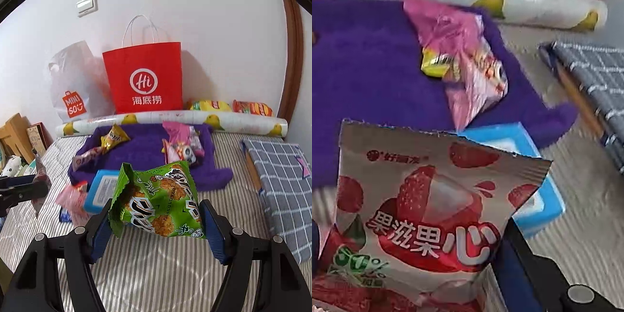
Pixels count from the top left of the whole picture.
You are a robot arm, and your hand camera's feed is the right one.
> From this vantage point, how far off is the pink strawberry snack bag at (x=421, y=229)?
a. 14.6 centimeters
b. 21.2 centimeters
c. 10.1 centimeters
c.
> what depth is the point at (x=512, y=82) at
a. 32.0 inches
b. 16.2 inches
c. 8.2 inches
b.
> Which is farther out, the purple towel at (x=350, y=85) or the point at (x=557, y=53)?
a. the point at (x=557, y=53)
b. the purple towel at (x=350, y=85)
a.
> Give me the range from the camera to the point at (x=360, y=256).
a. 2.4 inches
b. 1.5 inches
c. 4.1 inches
c.
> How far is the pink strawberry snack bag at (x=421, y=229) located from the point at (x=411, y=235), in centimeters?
0.4 centimeters
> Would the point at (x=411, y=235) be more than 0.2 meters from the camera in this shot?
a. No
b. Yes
a.
